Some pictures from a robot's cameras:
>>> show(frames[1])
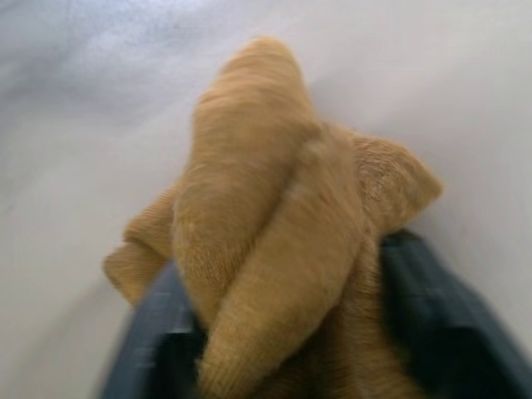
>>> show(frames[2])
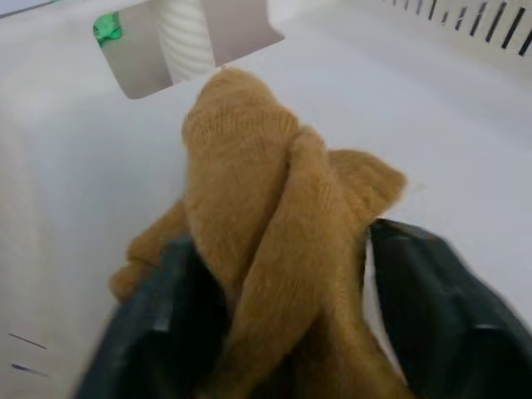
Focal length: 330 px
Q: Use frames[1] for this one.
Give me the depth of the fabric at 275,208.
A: 6.8 cm from the camera.
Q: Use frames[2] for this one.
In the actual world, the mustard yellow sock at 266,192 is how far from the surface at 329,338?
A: Roughly 3.3 cm.
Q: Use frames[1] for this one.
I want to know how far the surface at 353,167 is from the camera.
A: Its depth is about 8.2 cm.
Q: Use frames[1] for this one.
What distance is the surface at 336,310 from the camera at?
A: Roughly 6.8 cm from the viewpoint.
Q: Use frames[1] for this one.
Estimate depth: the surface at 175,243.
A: I'd say 7.0 cm.
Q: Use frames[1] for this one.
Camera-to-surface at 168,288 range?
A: 6.8 cm, roughly.
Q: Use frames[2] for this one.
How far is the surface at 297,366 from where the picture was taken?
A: Around 6.5 cm.
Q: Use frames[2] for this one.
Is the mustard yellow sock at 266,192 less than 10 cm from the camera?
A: Yes.
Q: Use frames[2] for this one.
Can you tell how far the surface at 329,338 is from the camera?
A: Looks like 6.3 cm.
